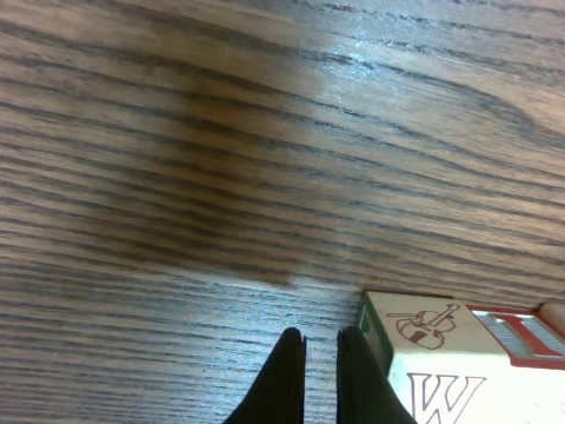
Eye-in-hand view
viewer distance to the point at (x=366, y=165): 10 cm.
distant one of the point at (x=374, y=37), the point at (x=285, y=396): The point at (x=374, y=37).
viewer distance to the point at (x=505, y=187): 11 cm.
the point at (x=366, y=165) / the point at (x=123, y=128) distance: 6 cm.
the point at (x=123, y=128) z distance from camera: 10 cm.
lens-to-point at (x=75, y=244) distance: 11 cm.
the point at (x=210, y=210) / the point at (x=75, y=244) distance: 4 cm.
